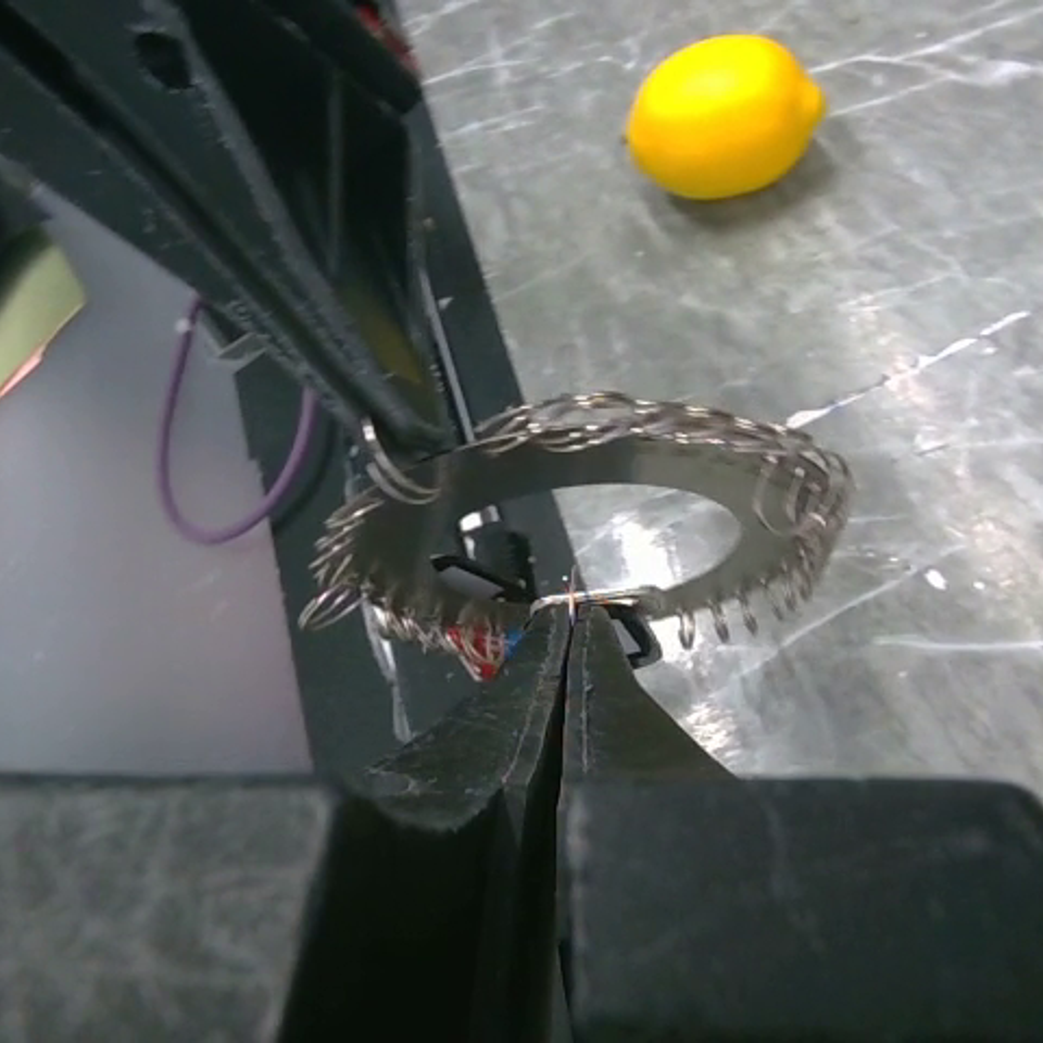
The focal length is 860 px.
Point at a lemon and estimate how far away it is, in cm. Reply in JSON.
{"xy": [729, 109], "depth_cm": 36.2}
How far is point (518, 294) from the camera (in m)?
0.447
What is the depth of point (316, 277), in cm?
15.9
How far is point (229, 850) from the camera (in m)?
0.032
